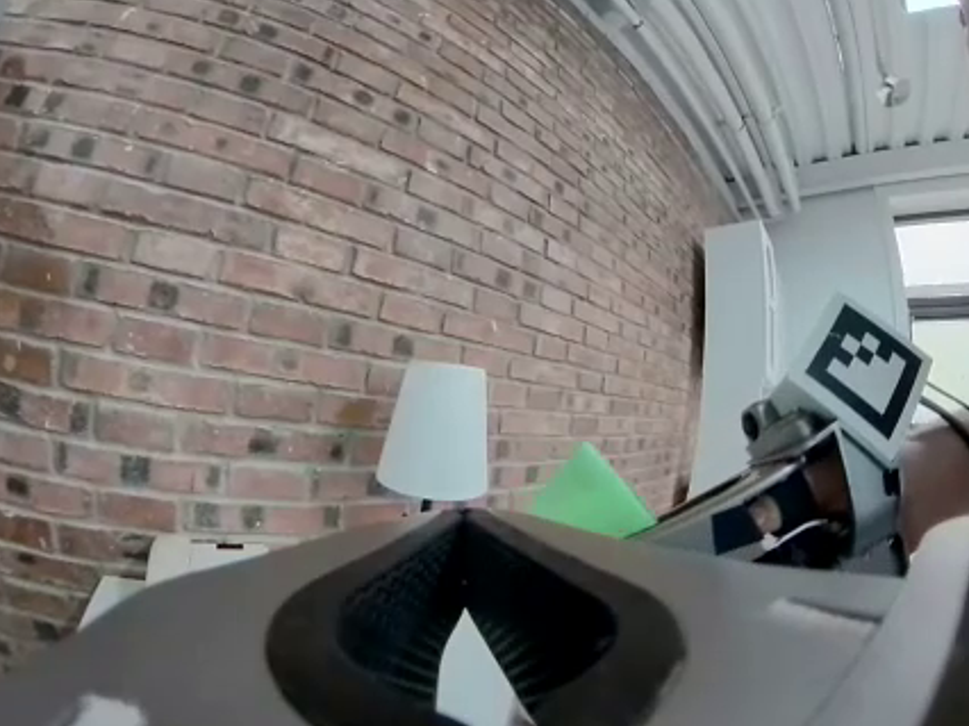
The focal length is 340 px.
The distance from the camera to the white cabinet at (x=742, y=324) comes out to 117.9 centimeters.
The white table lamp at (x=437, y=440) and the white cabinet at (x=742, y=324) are 139.4 centimeters apart.
